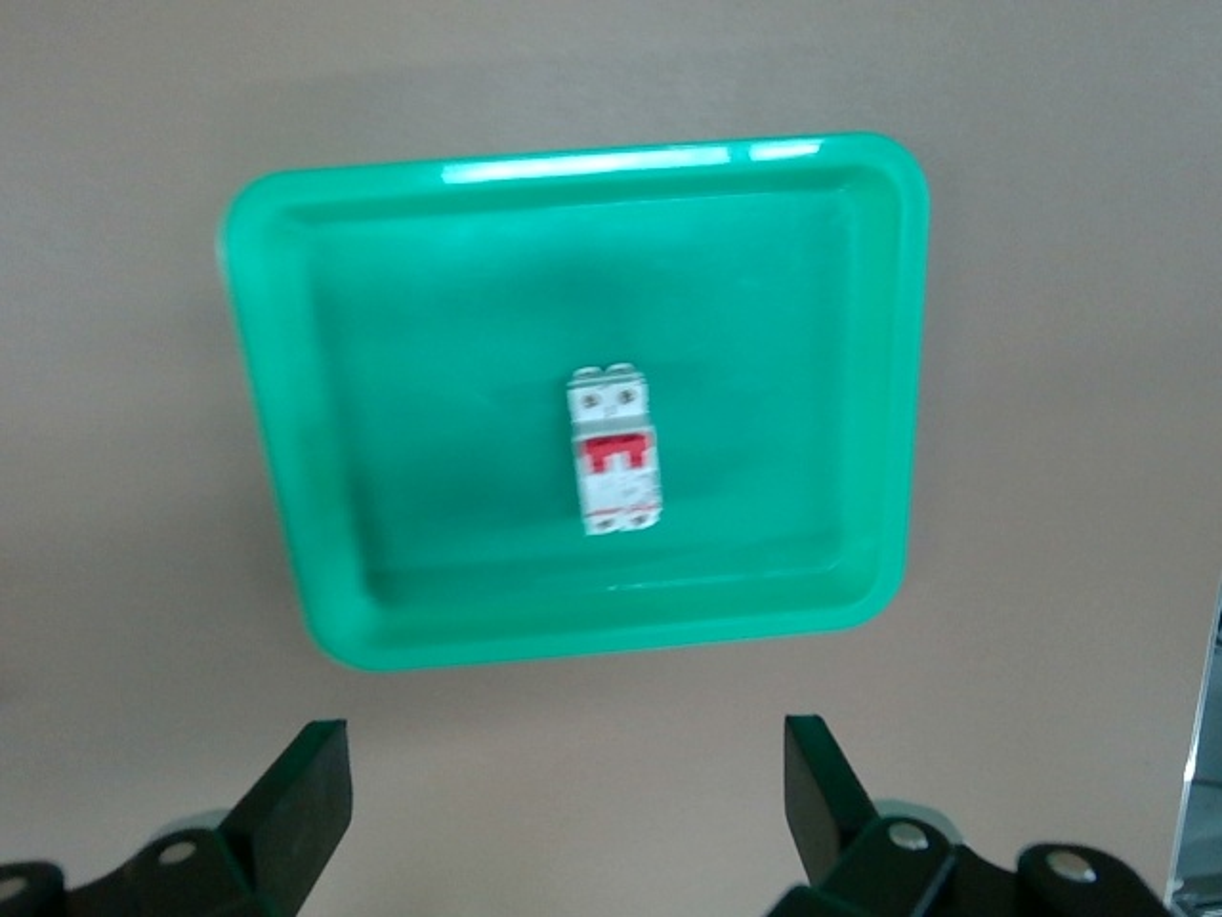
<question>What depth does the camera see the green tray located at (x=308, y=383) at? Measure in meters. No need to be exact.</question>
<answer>The depth is 0.38m.</answer>
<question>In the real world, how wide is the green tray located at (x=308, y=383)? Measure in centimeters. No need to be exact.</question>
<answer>Just about 33cm.</answer>
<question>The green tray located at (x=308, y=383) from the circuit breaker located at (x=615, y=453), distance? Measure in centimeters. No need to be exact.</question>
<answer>Approximately 17cm.</answer>
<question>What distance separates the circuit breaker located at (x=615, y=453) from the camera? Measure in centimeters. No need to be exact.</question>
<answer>Depth: 34cm.</answer>
